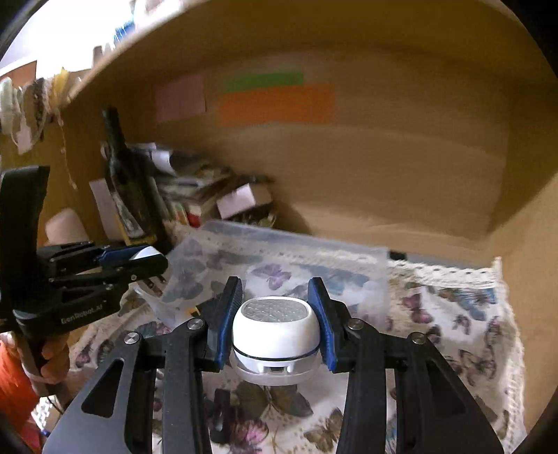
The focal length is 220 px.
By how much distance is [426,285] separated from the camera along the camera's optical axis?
10.11 inches

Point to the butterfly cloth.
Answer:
[452,331]

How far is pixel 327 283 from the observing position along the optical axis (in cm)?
29.3

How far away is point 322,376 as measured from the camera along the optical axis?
0.181 meters

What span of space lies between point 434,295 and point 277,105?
1.237ft

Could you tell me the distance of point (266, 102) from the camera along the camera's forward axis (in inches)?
12.12

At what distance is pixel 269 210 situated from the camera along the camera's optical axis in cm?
38.0

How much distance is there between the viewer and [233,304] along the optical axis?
94 mm

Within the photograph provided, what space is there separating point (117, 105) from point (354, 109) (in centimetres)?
51.0

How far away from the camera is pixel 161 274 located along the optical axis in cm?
17.4

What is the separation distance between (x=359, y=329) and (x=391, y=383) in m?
0.122

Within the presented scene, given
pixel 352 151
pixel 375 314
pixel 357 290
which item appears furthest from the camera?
pixel 352 151

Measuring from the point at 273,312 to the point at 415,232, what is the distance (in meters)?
0.344

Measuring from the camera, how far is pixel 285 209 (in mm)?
404

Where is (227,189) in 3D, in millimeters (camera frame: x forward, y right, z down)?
(340, -75, -69)

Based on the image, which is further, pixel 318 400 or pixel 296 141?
pixel 296 141

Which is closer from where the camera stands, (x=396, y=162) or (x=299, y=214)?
(x=396, y=162)

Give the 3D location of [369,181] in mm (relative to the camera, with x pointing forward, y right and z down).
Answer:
(316, 154, -81)
